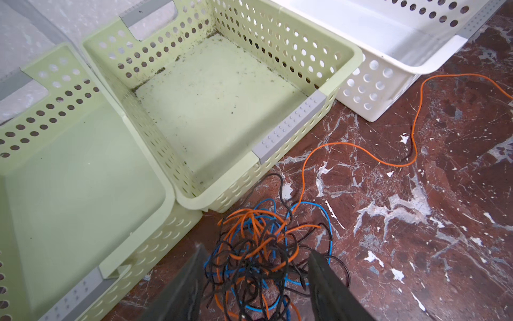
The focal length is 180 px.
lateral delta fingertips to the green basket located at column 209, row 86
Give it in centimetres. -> Estimate: 7.5 cm left.
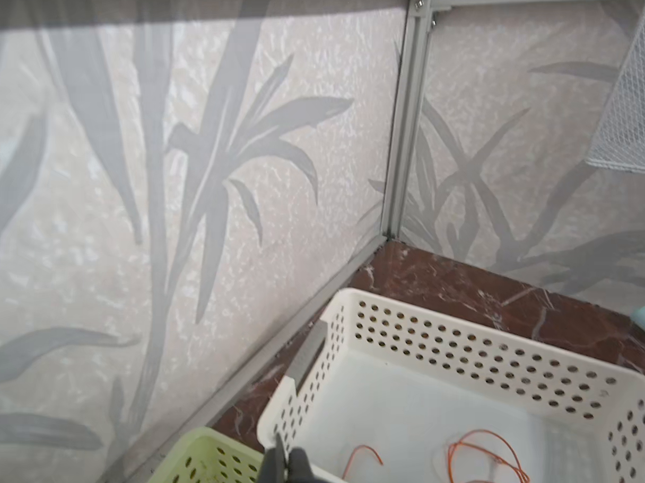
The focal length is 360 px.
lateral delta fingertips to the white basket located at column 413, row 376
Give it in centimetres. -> Estimate: 15.1 cm right.
